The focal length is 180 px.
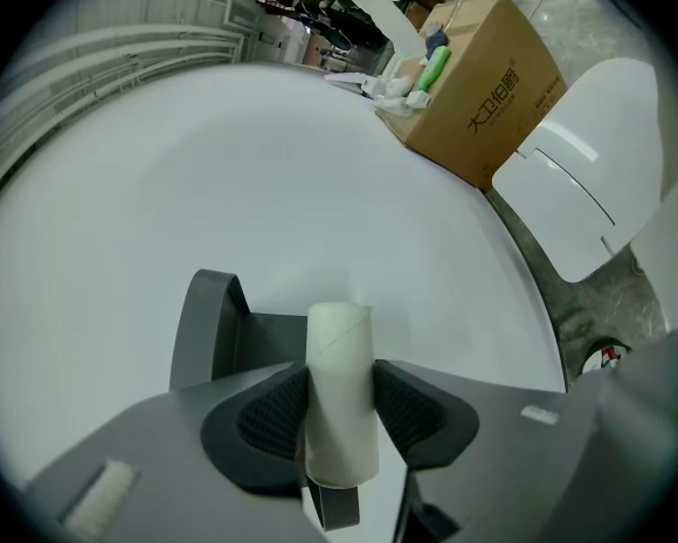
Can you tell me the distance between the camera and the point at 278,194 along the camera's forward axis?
248 mm

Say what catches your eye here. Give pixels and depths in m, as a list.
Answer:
- empty tube [339,386]: 0.083 m

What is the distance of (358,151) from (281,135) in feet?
0.671

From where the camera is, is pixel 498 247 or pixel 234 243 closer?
pixel 234 243

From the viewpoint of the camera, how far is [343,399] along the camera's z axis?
80mm

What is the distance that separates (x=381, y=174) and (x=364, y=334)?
417 millimetres

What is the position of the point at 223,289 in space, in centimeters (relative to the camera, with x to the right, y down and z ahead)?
(-6.2, 1.0, 8.5)

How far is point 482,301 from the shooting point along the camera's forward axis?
299 mm

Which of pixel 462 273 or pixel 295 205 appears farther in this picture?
pixel 462 273

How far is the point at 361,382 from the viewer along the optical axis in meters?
0.089

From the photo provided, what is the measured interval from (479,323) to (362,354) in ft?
1.010

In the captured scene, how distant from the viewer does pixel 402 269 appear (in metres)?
0.259

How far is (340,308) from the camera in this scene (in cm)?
9.4

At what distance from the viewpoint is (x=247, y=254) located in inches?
7.40

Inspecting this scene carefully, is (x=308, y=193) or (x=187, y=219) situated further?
(x=308, y=193)

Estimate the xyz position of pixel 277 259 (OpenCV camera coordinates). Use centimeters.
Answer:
(-7.1, -1.4, 19.8)

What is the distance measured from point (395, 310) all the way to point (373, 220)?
157mm

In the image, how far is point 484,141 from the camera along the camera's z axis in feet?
1.815
